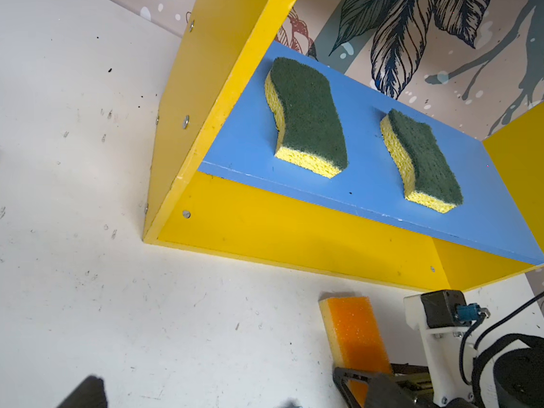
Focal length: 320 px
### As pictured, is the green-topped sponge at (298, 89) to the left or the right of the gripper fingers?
Right

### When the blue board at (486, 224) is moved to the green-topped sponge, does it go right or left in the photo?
Left

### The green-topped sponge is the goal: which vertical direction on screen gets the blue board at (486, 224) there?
Up

